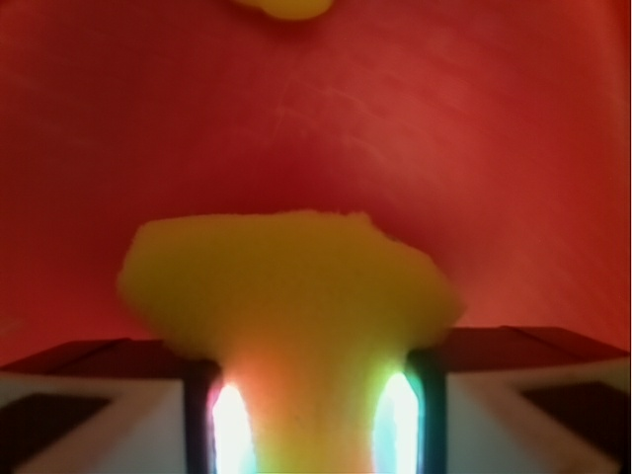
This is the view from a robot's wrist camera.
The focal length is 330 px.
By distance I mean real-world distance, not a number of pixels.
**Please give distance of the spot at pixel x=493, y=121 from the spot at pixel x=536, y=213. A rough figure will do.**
3 centimeters

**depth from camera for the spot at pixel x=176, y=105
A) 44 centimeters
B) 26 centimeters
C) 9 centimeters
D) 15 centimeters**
C

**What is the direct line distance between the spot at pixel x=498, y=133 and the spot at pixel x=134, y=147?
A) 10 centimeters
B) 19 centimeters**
A

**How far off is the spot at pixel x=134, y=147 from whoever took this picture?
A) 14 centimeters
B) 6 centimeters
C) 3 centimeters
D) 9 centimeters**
D

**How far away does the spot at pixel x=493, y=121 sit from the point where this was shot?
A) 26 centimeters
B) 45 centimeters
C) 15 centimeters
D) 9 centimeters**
D

